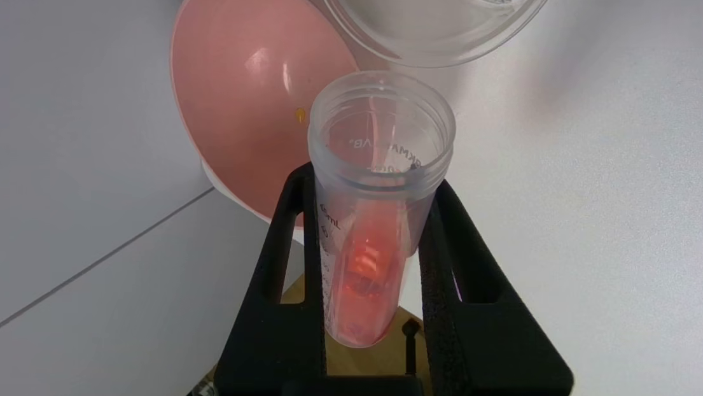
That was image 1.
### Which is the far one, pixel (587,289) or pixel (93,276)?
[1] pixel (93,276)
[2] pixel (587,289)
[1] pixel (93,276)

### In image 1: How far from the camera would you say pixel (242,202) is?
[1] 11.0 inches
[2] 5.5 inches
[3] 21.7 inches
[1] 11.0 inches

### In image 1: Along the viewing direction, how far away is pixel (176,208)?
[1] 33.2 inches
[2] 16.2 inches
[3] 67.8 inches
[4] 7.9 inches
[2] 16.2 inches

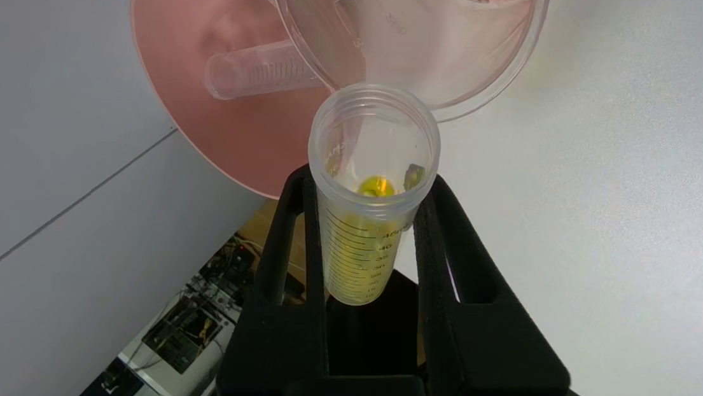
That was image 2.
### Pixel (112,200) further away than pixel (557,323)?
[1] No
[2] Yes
[2] Yes

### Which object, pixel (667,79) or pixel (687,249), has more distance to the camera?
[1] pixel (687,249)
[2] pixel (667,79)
[1] pixel (687,249)

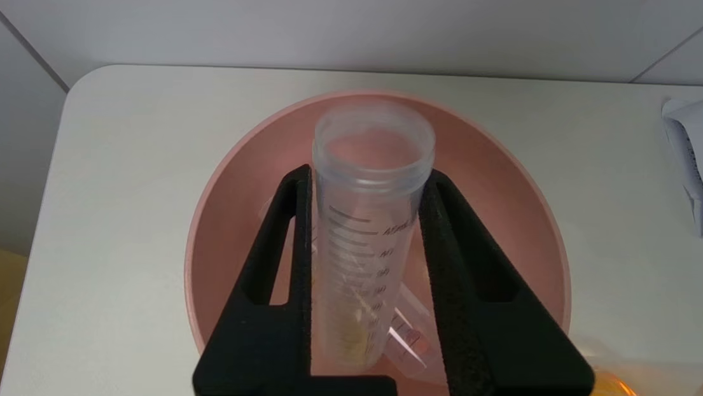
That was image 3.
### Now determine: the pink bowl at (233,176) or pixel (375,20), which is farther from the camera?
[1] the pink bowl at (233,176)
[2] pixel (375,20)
[2] pixel (375,20)

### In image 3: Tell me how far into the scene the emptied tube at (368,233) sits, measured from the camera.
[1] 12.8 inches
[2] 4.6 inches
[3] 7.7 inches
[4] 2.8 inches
[2] 4.6 inches

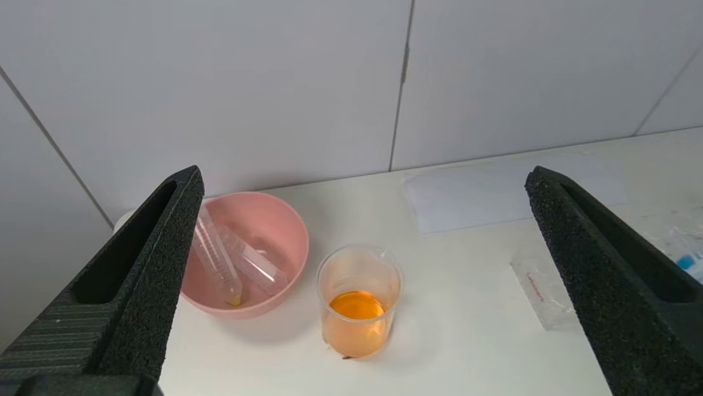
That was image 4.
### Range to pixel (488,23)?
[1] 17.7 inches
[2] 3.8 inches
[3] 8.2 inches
[1] 17.7 inches

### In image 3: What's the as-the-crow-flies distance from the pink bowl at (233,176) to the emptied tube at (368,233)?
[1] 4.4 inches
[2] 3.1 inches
[2] 3.1 inches

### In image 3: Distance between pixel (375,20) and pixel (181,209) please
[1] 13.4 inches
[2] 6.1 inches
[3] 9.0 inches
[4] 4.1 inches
[2] 6.1 inches

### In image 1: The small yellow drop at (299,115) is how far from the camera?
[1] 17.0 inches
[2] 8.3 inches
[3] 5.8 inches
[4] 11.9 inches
[4] 11.9 inches

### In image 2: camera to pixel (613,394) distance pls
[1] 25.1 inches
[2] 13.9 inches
[2] 13.9 inches

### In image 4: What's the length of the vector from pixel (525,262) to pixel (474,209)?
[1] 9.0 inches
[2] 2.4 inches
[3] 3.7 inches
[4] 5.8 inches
[3] 3.7 inches

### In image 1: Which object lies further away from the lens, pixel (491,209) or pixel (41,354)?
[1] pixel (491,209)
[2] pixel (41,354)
[2] pixel (41,354)

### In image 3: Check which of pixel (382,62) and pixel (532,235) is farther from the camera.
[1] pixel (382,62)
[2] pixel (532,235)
[1] pixel (382,62)

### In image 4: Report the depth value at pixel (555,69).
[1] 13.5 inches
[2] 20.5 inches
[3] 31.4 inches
[2] 20.5 inches

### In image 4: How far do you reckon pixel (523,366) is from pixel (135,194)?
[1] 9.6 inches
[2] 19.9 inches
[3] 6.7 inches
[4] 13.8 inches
[2] 19.9 inches

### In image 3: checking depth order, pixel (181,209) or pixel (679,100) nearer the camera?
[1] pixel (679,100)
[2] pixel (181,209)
[2] pixel (181,209)

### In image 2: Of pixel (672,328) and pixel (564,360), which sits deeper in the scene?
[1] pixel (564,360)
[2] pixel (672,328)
[1] pixel (564,360)

